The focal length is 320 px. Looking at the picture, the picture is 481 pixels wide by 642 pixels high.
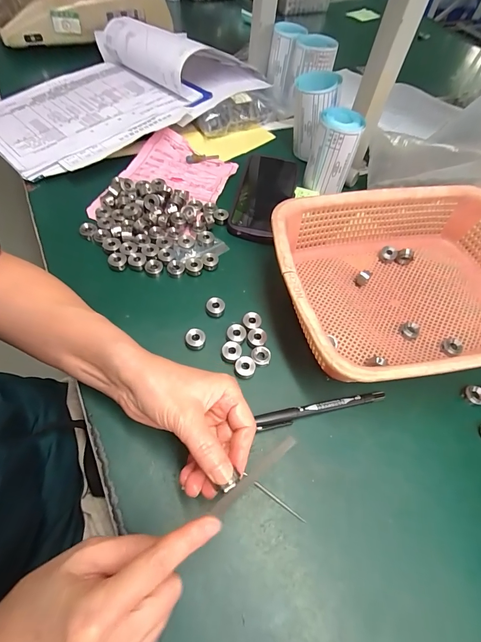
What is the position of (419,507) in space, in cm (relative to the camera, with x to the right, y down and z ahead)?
(15.1, 15.7, 26.7)

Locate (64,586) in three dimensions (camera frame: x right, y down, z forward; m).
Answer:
(-0.093, 0.141, 0.175)

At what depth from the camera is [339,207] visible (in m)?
0.364

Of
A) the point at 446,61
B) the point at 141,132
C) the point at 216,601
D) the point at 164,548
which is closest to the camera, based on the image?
the point at 164,548

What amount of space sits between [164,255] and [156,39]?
15.54 inches

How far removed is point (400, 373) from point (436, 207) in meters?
0.256

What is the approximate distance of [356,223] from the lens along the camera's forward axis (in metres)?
0.388

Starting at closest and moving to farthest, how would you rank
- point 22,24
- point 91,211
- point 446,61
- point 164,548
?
point 164,548, point 91,211, point 22,24, point 446,61

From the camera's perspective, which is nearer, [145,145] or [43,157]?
[43,157]

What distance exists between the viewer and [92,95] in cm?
51.8

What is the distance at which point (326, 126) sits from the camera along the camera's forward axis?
395mm

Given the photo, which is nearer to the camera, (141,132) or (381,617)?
(381,617)

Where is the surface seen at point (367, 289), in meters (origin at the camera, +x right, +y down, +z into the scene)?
(0.154, -0.039, 0.384)

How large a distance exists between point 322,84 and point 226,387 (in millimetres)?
438

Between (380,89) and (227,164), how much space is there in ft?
0.723

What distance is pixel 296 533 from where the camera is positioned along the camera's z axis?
25.1 centimetres

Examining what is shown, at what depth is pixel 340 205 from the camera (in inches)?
14.31

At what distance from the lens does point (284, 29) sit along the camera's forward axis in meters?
0.542

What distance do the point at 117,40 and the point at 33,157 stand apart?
0.882 ft

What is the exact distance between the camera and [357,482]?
274 mm

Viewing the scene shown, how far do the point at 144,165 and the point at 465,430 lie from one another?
0.516 m

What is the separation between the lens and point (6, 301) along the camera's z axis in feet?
0.926

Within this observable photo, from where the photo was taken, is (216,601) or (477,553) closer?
(216,601)
